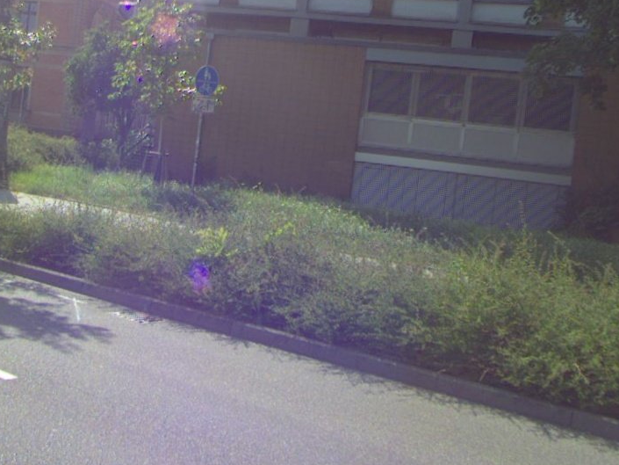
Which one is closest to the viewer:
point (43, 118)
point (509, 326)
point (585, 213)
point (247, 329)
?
point (509, 326)

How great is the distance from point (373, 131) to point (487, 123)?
3139 mm

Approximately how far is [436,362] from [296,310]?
1214 mm

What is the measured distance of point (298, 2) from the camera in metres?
38.3

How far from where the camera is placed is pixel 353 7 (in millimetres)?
38276

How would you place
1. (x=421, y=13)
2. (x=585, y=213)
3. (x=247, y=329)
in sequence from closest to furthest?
(x=247, y=329) < (x=585, y=213) < (x=421, y=13)

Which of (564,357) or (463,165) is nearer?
(564,357)

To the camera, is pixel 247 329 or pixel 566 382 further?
pixel 247 329

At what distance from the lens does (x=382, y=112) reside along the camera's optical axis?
85.9 ft

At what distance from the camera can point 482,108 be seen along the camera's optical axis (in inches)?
1012

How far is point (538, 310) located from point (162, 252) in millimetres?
3741

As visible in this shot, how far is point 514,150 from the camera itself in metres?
25.6

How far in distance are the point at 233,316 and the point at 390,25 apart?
31.0m

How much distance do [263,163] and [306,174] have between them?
53.6 inches

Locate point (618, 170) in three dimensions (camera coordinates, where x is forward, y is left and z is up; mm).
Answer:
(24943, -8037, 1632)

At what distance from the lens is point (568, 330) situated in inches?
294

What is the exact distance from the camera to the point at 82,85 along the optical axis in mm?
34952

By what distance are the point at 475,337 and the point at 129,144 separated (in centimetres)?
3193

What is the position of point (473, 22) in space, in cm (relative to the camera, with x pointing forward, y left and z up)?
(3743, -668, 844)

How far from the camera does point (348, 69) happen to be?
26054mm

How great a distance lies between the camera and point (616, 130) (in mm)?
24909

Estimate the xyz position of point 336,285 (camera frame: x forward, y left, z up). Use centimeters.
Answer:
(831, -23, -46)

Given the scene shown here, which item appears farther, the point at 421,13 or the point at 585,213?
the point at 421,13
